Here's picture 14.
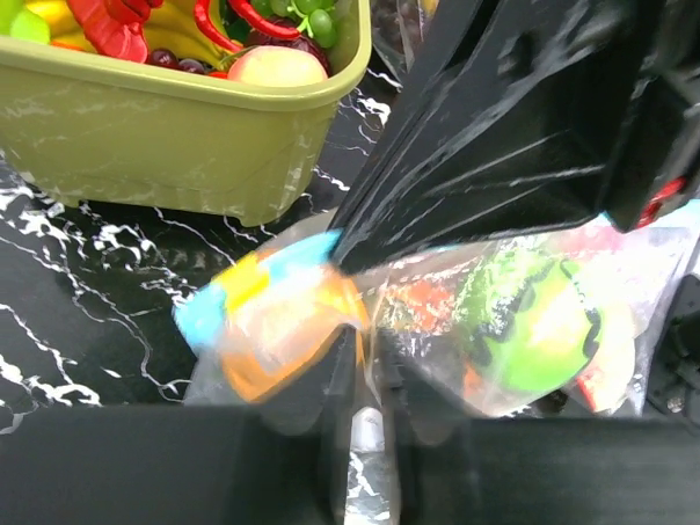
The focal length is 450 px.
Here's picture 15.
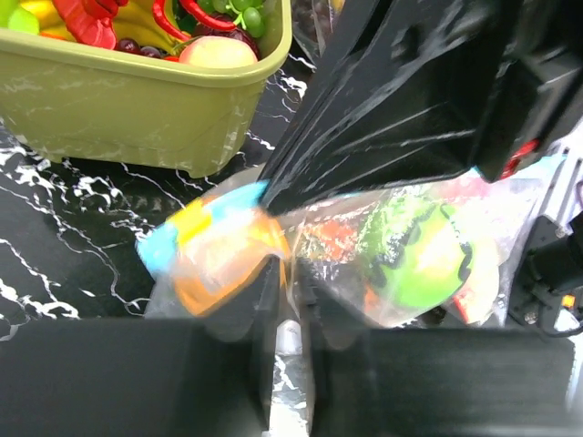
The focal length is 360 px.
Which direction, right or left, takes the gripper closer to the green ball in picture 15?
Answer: right
